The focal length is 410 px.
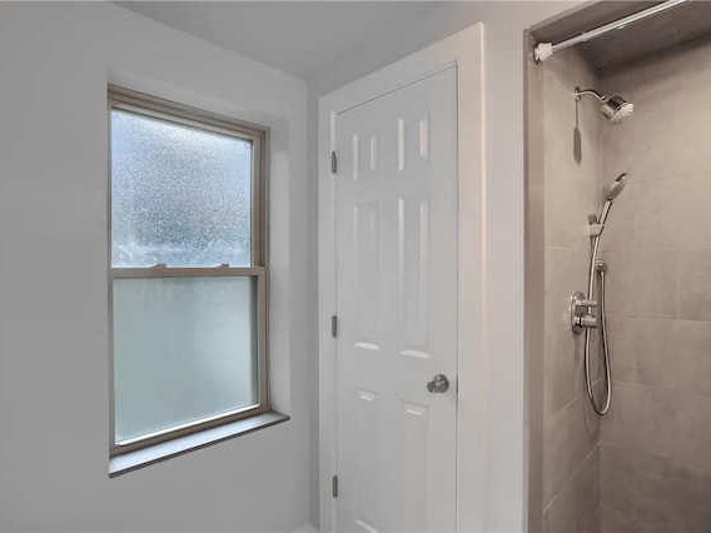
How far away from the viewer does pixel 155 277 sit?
5.78ft

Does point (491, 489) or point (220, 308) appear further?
point (220, 308)

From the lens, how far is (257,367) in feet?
7.06

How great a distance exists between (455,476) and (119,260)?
1560 millimetres

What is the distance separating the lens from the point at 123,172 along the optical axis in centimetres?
171

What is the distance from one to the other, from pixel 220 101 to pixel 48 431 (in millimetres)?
1426

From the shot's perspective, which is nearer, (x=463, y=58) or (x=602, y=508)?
(x=463, y=58)

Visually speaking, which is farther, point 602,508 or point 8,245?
point 602,508

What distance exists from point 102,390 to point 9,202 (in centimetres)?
70

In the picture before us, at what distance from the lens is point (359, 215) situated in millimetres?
1804

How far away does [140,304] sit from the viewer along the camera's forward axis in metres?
1.75

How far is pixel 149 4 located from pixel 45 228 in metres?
0.89

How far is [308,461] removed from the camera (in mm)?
2101

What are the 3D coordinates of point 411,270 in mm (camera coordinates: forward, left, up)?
(1601, -218, -17)

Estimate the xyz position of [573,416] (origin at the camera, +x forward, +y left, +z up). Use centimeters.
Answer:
(167, -89, -61)

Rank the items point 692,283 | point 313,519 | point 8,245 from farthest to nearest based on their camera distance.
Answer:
point 313,519 > point 692,283 > point 8,245

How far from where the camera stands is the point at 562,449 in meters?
1.56

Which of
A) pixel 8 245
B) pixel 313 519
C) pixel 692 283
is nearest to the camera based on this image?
pixel 8 245

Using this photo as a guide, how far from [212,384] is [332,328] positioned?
0.65 metres

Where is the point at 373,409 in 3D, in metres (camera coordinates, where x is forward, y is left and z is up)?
(1.75, -0.08, -0.61)

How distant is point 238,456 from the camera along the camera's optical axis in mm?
1837

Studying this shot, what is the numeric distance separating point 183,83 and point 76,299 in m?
0.95

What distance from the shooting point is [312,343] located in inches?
82.2
